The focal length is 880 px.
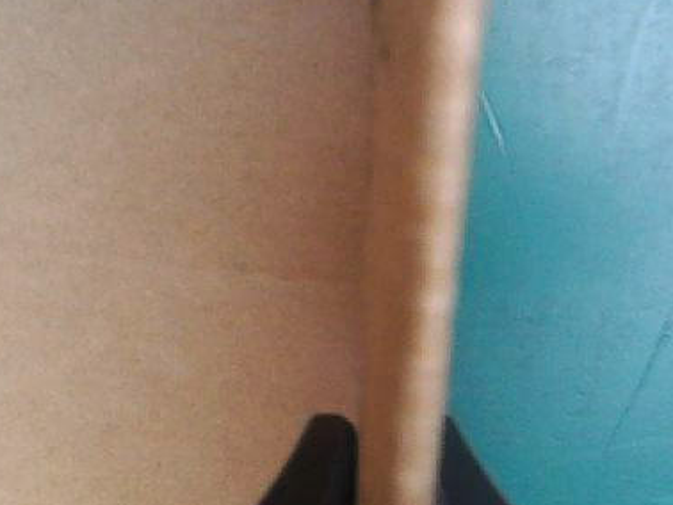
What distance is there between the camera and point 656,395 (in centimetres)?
17.1

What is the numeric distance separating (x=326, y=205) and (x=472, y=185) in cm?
2.7

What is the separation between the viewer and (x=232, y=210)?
0.17 meters

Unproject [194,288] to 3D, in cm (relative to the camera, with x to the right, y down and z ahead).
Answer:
(-2.7, 0.7, 17.2)

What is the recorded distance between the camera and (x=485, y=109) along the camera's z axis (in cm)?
15.8

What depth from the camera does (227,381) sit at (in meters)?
0.18

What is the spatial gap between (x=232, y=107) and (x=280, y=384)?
5.6 centimetres

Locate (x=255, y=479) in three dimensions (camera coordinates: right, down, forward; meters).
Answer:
(-0.017, 0.047, 0.183)

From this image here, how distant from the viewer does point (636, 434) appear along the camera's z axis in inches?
6.84

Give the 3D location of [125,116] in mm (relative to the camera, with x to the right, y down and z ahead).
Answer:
(-39, -25, 163)

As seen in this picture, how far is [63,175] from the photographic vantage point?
0.17 meters

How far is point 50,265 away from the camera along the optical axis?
0.17 m

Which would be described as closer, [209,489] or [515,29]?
[515,29]

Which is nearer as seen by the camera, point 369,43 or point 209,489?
point 369,43

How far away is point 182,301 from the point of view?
6.80 inches

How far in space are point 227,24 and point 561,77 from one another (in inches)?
2.36

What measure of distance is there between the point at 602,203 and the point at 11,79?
0.11 m

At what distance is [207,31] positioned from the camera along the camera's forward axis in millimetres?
157

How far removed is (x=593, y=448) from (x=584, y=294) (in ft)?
0.11

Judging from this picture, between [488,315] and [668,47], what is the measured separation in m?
0.06
